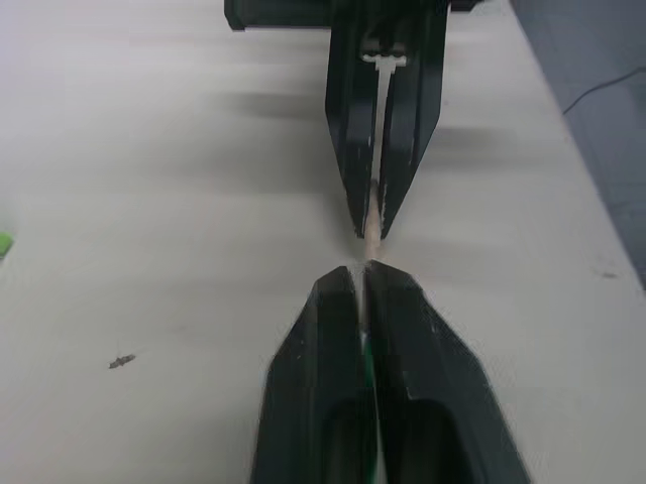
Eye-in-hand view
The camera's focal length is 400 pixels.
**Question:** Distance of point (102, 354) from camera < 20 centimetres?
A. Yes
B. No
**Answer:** A

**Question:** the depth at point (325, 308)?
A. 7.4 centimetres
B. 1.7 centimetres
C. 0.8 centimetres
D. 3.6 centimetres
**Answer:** A

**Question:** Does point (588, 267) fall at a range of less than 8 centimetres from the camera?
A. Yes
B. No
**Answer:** B

